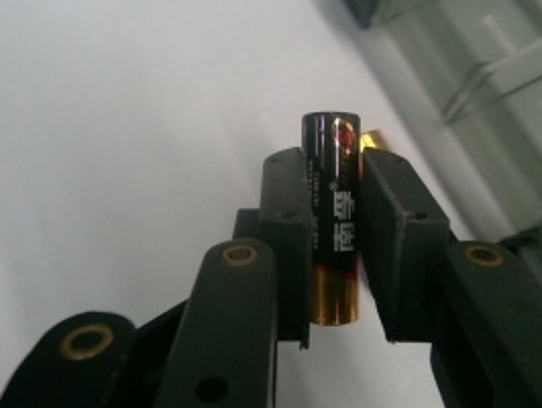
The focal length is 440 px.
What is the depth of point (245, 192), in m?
0.164
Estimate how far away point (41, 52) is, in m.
0.184
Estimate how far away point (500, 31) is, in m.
0.173
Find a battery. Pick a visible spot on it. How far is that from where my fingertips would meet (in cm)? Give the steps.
Where the fingertips would meet: at (325, 192), depth ≈ 11.2 cm
Battery: at (331, 127), depth ≈ 10.5 cm
Ahead = object depth - fingertip depth = 10.5 - 11.2 = -0.7 cm
Right of the fingertips ≈ 0.1 cm
Down from the fingertips ≈ -1.6 cm
Total distance = √(ahead² + right² + down²) = √((-0.7)² + 0.1² + (-1.6)²) = 1.7 cm
